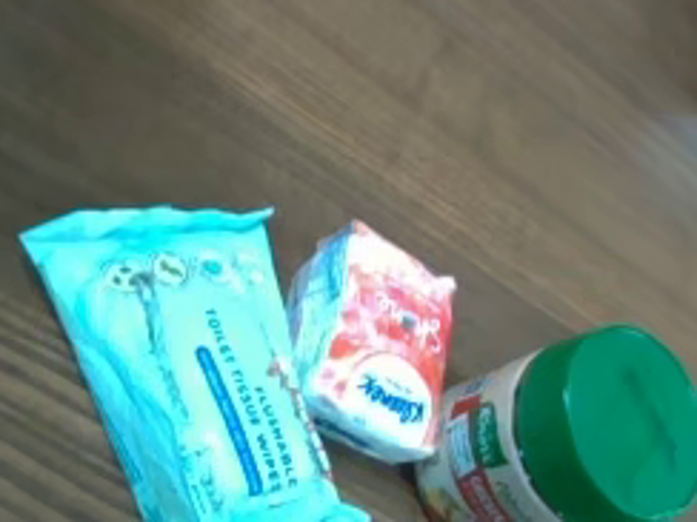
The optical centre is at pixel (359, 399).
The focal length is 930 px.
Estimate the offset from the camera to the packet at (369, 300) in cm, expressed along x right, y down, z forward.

[0.5, -3.4, 31.8]

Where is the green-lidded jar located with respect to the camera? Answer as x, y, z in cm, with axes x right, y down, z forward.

[6.5, 2.0, 28.5]

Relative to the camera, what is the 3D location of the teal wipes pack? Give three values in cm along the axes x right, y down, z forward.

[-6.0, -3.7, 28.4]

